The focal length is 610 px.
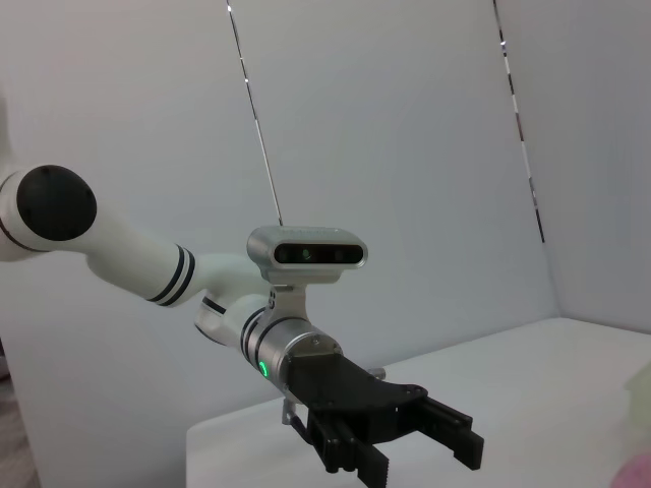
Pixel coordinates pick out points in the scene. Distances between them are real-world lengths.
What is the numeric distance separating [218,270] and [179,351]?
13.88 inches

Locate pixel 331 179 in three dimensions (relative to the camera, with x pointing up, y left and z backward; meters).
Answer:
(0.099, 0.002, -0.918)

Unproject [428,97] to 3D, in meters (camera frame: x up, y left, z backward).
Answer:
(0.225, -0.146, -0.935)

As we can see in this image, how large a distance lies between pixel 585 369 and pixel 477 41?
509 mm

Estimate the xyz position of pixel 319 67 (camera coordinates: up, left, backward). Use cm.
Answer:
(26.1, 1.8, -90.6)

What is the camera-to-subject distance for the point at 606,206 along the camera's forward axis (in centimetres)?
82.1

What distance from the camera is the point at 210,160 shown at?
88.5 centimetres

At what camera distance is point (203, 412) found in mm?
893

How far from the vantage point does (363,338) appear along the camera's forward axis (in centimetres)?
94.2

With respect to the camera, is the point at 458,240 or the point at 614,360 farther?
the point at 458,240

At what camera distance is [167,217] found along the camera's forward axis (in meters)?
0.88

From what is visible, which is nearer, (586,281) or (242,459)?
(242,459)

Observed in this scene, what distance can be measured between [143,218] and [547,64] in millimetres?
601

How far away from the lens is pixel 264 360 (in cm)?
48.9

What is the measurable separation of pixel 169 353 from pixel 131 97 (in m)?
0.36

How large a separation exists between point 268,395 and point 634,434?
51.7 cm

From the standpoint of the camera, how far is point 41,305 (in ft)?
2.77

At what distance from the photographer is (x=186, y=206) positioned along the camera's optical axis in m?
0.88

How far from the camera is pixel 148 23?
860 mm

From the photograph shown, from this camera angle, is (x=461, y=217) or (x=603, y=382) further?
(x=461, y=217)

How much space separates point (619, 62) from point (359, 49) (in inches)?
14.07
